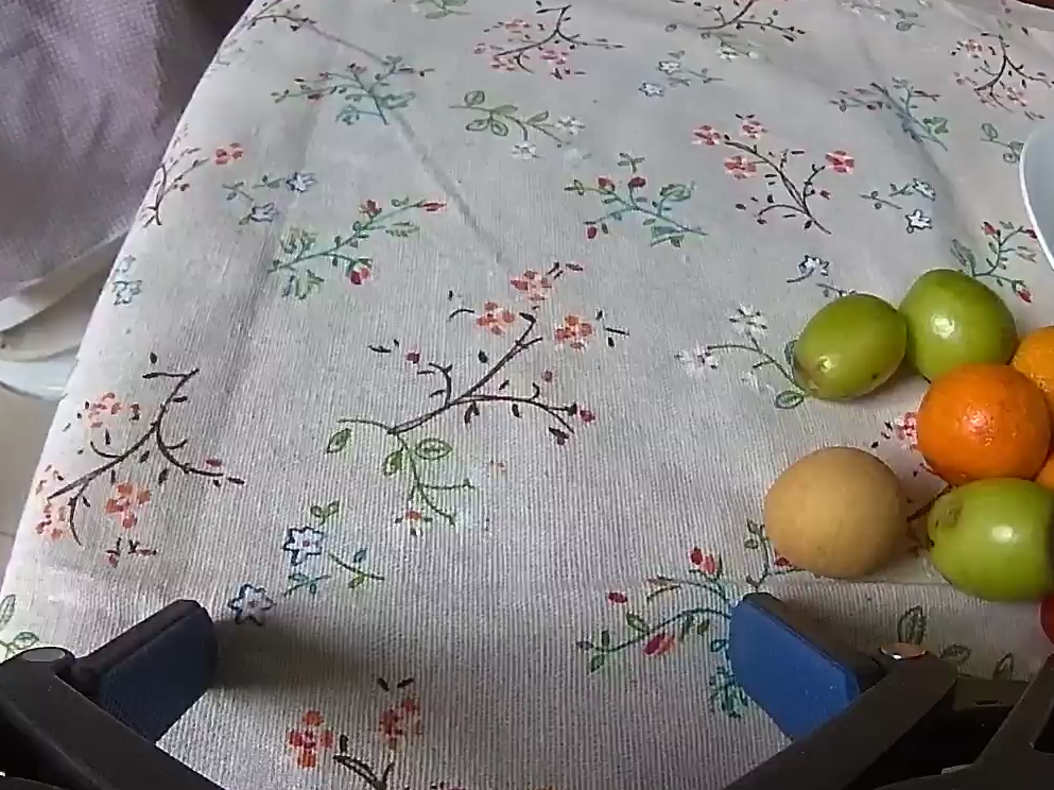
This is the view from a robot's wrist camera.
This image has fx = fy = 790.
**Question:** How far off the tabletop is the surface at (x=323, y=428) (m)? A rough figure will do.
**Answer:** 0.00

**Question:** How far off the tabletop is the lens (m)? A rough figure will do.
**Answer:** 0.15

